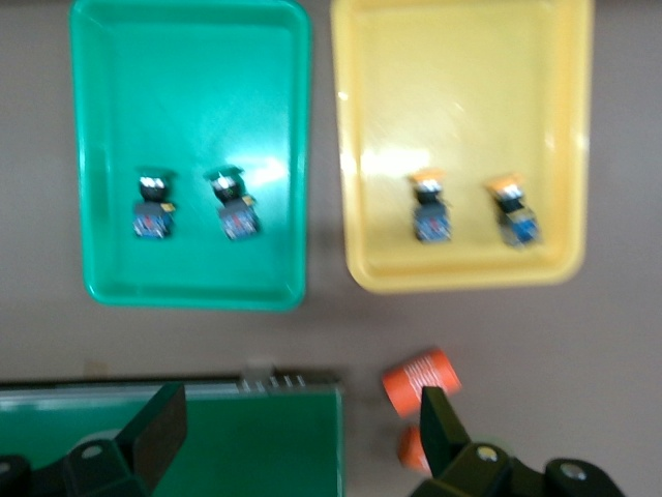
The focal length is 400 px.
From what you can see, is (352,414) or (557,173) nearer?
(557,173)

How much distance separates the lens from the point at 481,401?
499 mm

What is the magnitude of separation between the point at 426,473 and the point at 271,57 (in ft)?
1.777

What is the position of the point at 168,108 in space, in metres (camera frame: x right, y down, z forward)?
(-0.188, -0.161, 0.451)

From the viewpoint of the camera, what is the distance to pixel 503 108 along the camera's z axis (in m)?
0.448

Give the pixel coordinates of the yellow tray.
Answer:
(465, 271)

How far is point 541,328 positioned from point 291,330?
0.305 m

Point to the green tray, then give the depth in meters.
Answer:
(104,281), 0.467 meters

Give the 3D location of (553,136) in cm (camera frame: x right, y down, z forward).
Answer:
(25.0, -12.9, 45.1)

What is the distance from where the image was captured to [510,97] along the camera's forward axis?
0.446 m

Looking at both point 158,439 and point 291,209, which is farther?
point 291,209

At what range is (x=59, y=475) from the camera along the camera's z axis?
100 millimetres

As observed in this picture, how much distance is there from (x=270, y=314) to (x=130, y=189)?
8.60 inches

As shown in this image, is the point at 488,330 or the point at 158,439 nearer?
the point at 158,439

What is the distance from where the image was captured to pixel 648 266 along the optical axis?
1.557 feet

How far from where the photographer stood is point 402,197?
18.24 inches

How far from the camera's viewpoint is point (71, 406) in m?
0.424

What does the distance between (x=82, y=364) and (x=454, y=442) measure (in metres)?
0.522

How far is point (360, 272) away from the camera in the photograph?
451mm
